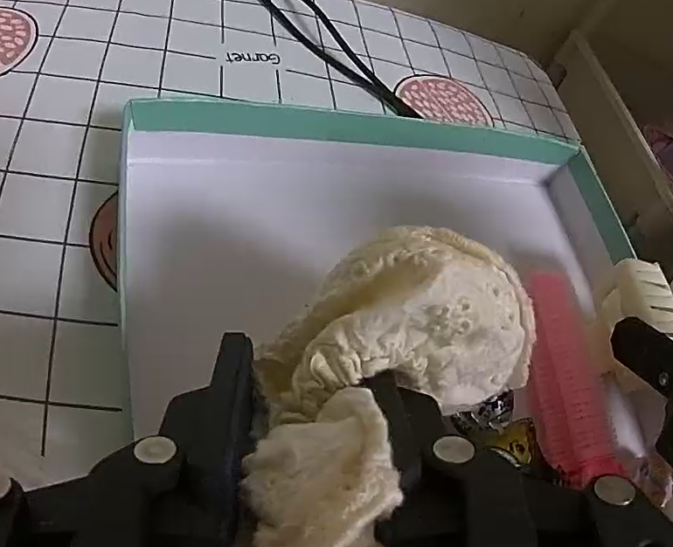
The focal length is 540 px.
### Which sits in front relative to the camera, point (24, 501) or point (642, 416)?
Should be point (24, 501).

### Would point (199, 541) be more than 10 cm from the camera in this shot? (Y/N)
N

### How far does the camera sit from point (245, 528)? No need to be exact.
Looks like 7 cm.

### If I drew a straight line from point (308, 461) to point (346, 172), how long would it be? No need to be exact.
17 cm

